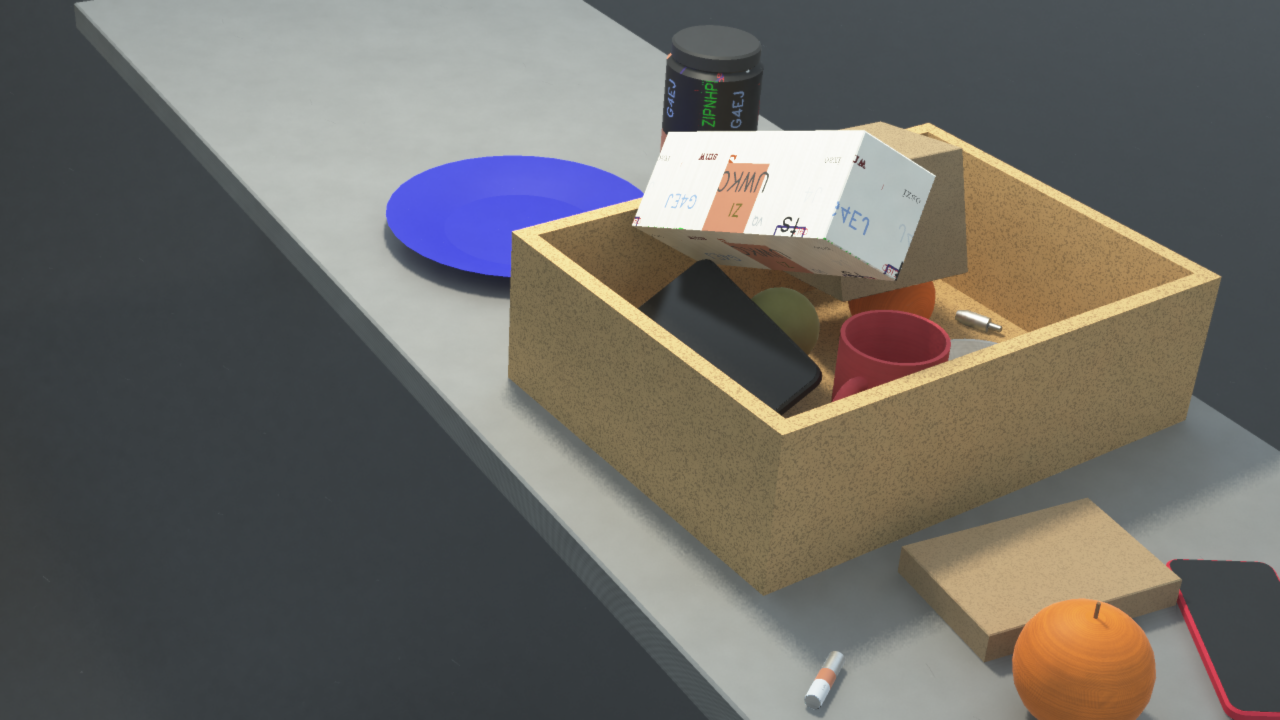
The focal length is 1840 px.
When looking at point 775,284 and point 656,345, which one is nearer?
point 656,345

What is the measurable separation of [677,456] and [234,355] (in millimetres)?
1527

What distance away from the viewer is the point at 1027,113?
11.542 feet

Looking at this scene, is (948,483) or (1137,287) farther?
(1137,287)

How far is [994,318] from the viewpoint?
1467 mm

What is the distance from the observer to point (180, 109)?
5.665 feet

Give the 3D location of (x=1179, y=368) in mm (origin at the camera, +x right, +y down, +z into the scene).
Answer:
(386, 6, 1319)

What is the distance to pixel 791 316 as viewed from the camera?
1.283 m

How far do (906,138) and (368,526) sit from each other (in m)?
1.117

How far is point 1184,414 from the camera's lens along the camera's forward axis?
4.440ft

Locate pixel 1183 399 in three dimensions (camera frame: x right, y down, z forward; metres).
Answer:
(0.396, 0.029, 1.343)

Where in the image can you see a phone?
(734,335)

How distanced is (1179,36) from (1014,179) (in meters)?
2.713

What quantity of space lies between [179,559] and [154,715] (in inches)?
10.73

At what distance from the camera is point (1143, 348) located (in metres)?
1.279

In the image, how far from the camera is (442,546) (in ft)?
7.357

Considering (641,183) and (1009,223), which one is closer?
(1009,223)

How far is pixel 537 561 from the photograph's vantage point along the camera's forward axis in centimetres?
222.8
